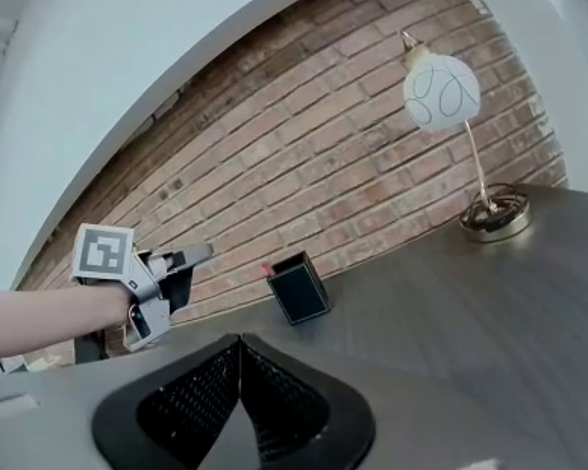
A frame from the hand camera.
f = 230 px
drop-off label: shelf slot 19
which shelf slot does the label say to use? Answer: slot 19
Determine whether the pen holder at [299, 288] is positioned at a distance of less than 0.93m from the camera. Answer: yep
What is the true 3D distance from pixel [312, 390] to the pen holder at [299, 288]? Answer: approximately 0.390m
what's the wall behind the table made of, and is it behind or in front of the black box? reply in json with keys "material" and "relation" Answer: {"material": "brick", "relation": "behind"}
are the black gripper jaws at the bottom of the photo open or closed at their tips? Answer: closed at the tips
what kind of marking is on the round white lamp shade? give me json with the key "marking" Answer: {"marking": "thin dark looping lines"}
